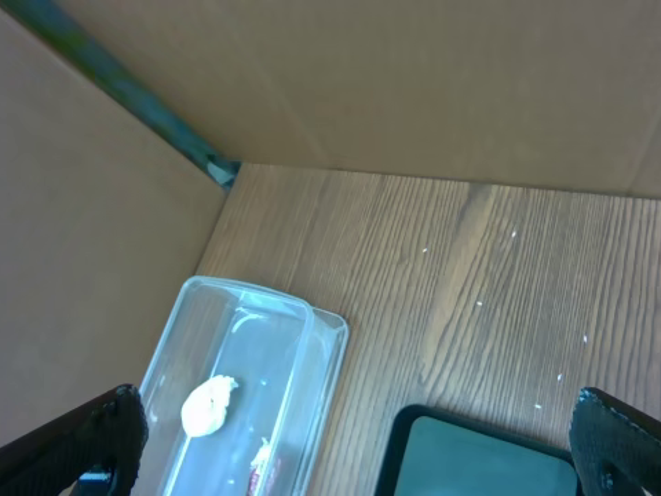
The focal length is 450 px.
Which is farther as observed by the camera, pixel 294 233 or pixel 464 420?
pixel 294 233

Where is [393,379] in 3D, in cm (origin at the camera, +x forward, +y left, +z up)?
(51.0, -7.3, -15.1)

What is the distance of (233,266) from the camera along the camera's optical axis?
0.668 metres

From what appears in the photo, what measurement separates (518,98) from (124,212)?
1.573 feet

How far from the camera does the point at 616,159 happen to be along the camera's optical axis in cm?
42.4

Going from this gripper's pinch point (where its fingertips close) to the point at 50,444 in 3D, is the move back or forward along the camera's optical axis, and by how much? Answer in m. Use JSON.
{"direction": "back", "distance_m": 0.024}

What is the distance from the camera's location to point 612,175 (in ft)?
1.476

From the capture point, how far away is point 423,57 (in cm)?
38.6

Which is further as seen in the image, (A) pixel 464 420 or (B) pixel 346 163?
(B) pixel 346 163

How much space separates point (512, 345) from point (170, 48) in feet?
1.633

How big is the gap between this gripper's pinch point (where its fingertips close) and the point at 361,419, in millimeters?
445

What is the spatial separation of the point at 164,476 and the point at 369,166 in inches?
18.53

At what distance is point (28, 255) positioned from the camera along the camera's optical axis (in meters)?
0.488

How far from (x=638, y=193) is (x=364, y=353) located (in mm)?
354

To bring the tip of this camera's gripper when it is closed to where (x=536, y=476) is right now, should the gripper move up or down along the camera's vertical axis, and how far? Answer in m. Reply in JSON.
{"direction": "down", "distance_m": 0.183}

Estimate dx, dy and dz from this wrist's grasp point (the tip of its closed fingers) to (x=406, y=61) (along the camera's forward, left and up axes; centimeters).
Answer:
(30.3, -6.4, 20.3)

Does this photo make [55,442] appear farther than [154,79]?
No

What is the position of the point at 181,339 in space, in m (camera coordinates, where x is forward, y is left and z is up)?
(0.549, 0.179, -0.110)

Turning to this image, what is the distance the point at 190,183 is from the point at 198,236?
0.083 metres

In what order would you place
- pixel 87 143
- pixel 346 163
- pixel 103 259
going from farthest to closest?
pixel 346 163 → pixel 103 259 → pixel 87 143

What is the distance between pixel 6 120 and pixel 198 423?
388 millimetres

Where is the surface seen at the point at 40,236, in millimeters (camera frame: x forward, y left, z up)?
(496, 311, 13)

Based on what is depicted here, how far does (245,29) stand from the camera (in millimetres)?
430

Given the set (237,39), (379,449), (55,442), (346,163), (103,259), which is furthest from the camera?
(346,163)

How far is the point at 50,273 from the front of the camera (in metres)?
0.511

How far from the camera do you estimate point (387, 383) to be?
0.511 meters

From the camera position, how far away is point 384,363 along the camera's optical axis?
0.521 metres
